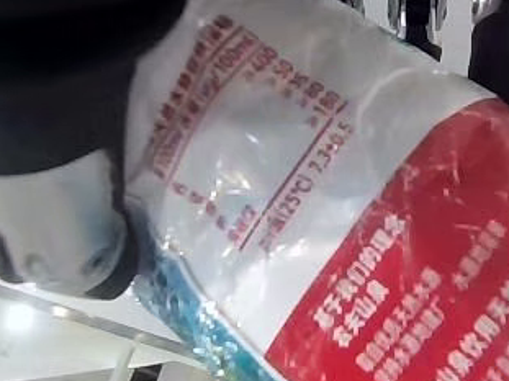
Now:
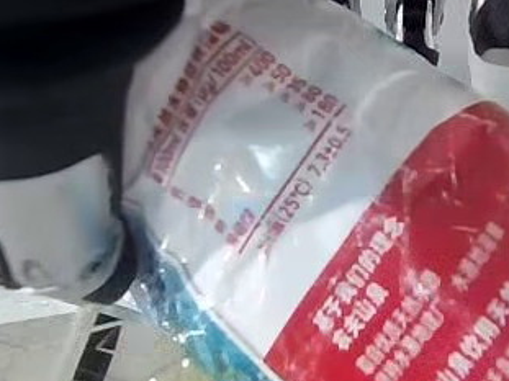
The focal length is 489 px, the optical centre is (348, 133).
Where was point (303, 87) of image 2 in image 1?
moved
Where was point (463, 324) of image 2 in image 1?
moved
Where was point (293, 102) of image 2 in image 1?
moved
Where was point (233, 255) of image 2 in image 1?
moved
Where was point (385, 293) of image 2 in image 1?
moved
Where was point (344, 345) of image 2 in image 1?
moved
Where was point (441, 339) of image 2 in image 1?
moved
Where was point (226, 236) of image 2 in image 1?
moved
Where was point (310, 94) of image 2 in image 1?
moved
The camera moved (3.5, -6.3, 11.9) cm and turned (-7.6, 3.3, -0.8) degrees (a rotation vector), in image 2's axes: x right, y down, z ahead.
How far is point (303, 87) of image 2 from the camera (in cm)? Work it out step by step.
Match in image 1: it moved, so can't triangulate
Depth ≈ 7.3 cm
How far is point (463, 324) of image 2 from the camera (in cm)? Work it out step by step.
Match in image 1: it moved, so can't triangulate
Depth ≈ 6.1 cm
